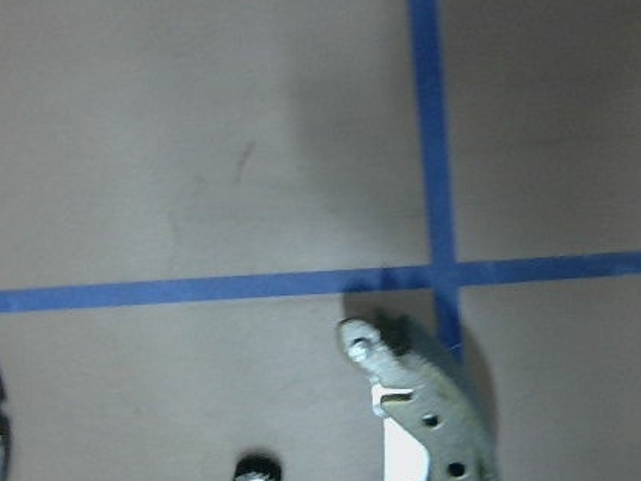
Compare the depth of the spot at column 157, row 435 and the spot at column 295, row 66. Which is farther?
The spot at column 157, row 435

Distance of the spot at column 131, row 225 from the lens?
~0.268 meters

Estimate, in the real 3D scene, the distance from the spot at column 11, row 115 to the spot at column 258, row 210.
~0.091 meters

How far away from the viewer does the spot at column 335, row 153 sit?
~0.255 meters

Find the depth of the spot at column 258, row 210.
~0.264 meters

